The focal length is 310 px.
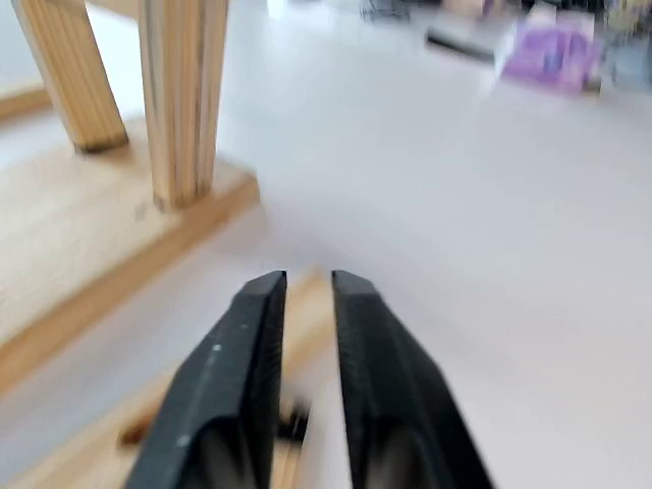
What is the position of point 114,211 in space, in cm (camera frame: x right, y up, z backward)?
(-12.6, 3.2, -19.4)

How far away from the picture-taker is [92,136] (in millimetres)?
226

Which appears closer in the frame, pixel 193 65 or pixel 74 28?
pixel 193 65

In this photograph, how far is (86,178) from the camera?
0.692 ft

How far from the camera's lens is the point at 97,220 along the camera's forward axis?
0.188 metres

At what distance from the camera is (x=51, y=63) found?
18.7 cm

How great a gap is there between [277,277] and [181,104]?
0.114 meters

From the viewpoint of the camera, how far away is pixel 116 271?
17.1cm

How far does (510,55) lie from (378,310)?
0.566 metres

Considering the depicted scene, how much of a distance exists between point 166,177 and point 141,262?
52 millimetres

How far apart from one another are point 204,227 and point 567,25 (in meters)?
0.566

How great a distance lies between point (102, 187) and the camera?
206mm

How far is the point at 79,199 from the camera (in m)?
0.198

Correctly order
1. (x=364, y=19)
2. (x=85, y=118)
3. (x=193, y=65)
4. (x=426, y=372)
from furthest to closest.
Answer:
(x=364, y=19), (x=85, y=118), (x=193, y=65), (x=426, y=372)

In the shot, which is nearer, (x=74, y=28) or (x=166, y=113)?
(x=166, y=113)

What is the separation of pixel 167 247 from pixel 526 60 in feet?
1.800

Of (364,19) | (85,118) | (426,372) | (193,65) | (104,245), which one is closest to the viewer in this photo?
(426,372)

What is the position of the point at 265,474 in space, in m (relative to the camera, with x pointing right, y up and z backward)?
(-0.011, -0.045, -0.066)

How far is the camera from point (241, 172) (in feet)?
0.759

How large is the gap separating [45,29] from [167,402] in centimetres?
24.0

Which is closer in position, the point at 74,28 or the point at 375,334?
the point at 375,334

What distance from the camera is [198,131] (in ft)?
0.553

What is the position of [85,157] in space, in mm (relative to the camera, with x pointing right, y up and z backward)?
(-168, 76, -225)
